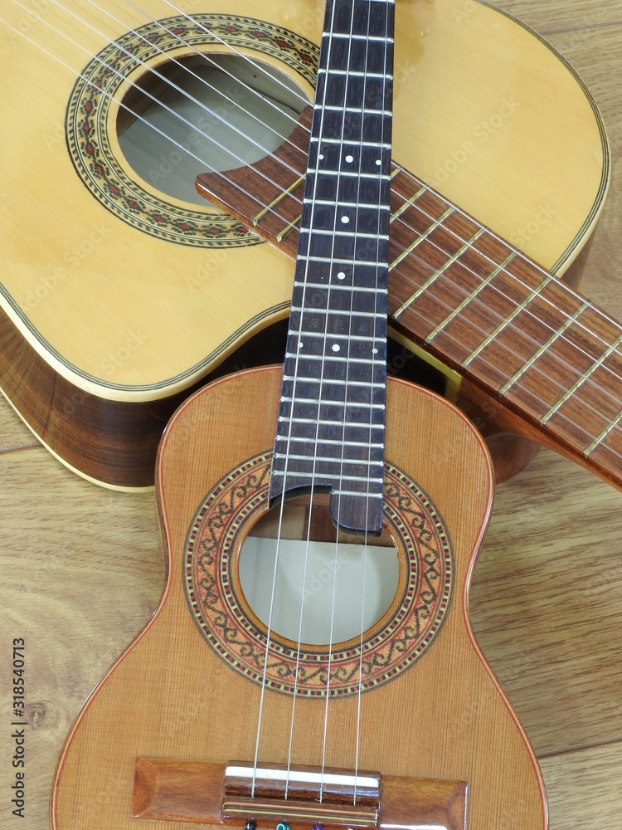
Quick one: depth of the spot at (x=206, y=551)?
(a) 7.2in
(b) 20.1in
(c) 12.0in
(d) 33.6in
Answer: (b)
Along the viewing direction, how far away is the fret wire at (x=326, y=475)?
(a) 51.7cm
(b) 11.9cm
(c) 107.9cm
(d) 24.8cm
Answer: (a)
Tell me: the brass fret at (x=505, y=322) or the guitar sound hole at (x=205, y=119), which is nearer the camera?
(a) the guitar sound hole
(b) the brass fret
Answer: (b)
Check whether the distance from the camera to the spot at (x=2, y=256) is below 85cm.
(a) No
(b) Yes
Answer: (b)
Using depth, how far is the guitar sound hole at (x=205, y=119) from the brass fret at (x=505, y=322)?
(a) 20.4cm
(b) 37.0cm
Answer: (a)
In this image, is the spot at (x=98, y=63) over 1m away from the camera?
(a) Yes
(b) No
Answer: (b)
